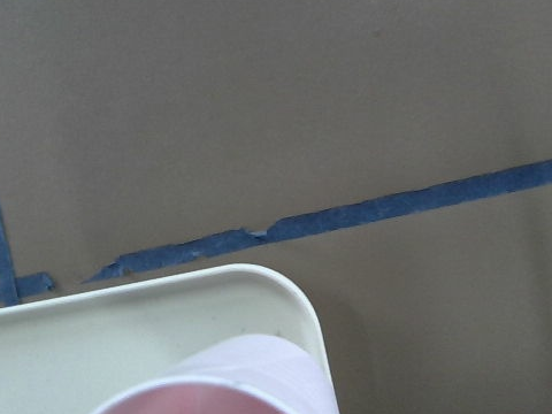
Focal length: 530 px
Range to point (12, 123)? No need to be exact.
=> Approximately 26 centimetres.
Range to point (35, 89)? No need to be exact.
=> Approximately 26 centimetres.
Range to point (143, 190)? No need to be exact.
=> Approximately 25 centimetres.
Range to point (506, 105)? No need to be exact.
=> Approximately 22 centimetres.
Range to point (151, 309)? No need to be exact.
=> Approximately 25 centimetres.
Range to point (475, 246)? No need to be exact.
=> Approximately 23 centimetres.
